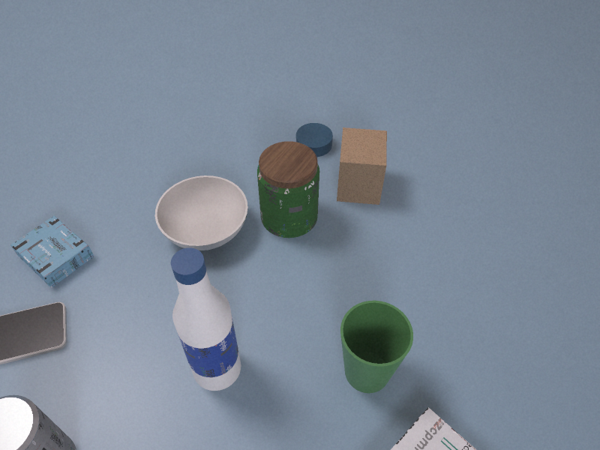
**Compute the depth of the box at (362, 166) in camera coordinates. Reply in plain English.**
The camera is 30.6 in from the box at (362, 166).

**How far off is the bottle at (204, 323) from whoever took this picture? Reply in plain English.**
Roughly 21.1 in.

**How far is it from the cup at (374, 343) over to point (523, 272)? Reply in plain English.**
They're about 10.1 in apart.

**camera to point (523, 272) distance pls
Reply in plain English.**
30.0 in from the camera.

**The bottle at (204, 323) and point (575, 27): distance? Reply in plain English.**
I'd say 41.9 in.

**camera to the cup at (374, 343) distance pls
Reply in plain English.**
About 26.2 in from the camera.

**Work out how far the bowl at (202, 212) is from the camera's viewpoint. Reply in plain English.**
Around 32.4 in.

